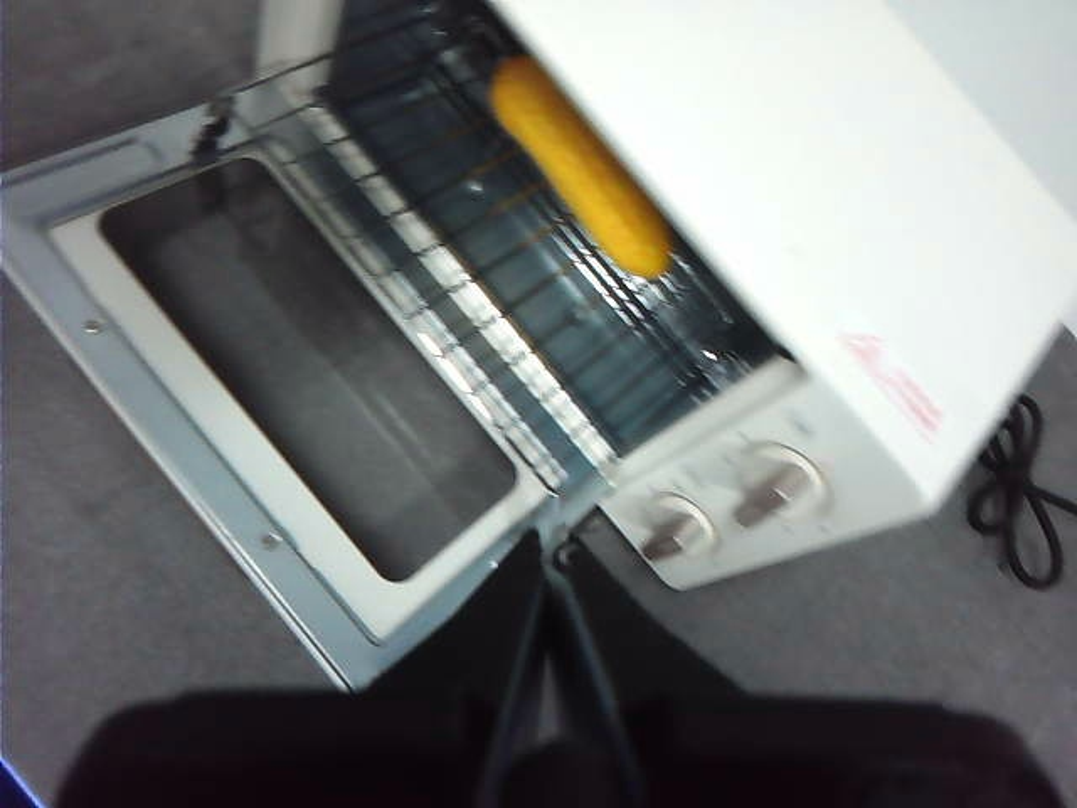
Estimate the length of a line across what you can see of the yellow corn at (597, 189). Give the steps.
True size: about 13.2 cm
Edge pixels: (498, 66), (664, 272)
Size in the image = sqrt((664 - 498)^2 + (272 - 66)^2) = 265 px
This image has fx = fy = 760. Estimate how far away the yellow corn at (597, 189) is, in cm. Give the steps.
Depth = focal length * true size / size in the image = 760 * 13.2 / 265 = 37.9 cm
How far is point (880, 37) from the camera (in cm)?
35.7
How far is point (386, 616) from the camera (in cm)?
33.7
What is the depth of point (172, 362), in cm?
33.8
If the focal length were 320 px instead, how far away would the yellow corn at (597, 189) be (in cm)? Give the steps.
Depth = focal length * true size / size in the image = 320 * 13.2 / 265 = 15.9 cm
